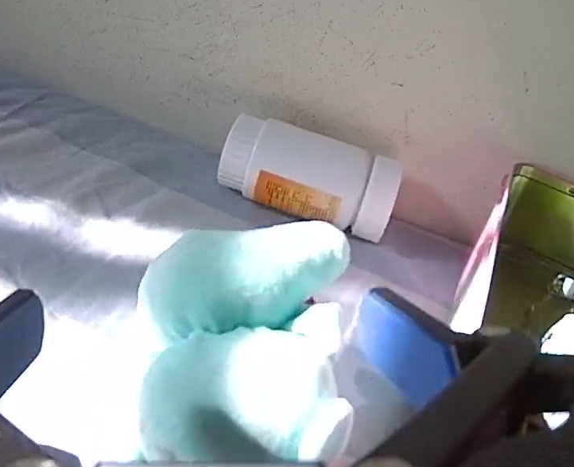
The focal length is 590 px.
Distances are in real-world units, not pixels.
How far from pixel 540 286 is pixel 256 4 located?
0.250 m

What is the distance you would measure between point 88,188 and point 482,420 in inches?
11.78

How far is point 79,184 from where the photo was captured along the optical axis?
0.333m

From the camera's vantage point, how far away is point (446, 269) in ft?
1.172

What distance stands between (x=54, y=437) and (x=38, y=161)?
191 millimetres

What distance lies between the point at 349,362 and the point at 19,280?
0.535 ft

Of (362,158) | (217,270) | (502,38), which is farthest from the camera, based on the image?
(362,158)

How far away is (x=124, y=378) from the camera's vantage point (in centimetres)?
24.1

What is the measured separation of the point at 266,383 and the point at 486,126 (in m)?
0.226

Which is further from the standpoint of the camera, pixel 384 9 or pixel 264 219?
pixel 264 219

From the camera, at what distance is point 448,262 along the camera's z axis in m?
0.364

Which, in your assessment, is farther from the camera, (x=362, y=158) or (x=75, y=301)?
(x=362, y=158)

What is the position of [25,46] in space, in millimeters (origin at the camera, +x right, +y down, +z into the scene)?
(-202, -144, 411)

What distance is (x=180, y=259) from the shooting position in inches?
8.29

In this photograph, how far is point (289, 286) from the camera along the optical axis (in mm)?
212

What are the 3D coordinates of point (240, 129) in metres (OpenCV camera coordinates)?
(-0.027, -0.061, 0.344)

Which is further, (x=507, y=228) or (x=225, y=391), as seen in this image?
(x=507, y=228)

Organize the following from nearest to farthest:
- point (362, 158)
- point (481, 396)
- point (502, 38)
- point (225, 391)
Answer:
point (481, 396) → point (225, 391) → point (502, 38) → point (362, 158)

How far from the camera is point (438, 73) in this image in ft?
1.081

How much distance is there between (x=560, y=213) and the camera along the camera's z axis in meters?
0.342

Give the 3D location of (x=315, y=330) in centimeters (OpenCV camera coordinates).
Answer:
(1.0, 3.4, 20.8)

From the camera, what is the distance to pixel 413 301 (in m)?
0.329

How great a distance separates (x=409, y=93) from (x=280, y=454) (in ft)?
0.775
